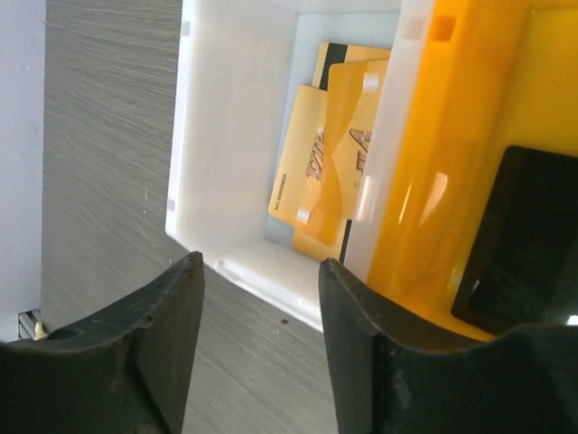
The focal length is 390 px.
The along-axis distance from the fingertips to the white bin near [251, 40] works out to 4.9 inches.
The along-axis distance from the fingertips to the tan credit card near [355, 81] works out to 4.3 inches.
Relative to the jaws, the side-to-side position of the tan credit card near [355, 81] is 2.0 inches right.
